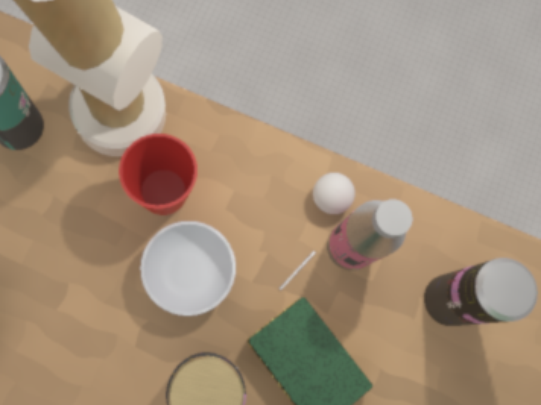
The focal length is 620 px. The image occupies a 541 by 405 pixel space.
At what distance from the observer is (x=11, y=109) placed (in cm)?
55.3

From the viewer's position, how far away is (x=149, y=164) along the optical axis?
62.6 centimetres

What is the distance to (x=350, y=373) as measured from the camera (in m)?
0.60

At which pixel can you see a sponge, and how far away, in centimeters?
[309, 364], 59.7 centimeters

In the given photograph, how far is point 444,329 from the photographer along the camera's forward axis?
2.127ft

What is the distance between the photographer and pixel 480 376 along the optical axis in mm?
641

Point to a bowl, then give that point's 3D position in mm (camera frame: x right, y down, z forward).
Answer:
(187, 267), at (-85, 67, 630)

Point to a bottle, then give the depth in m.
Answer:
[370,234], 0.530 m

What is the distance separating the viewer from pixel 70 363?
1.969 ft
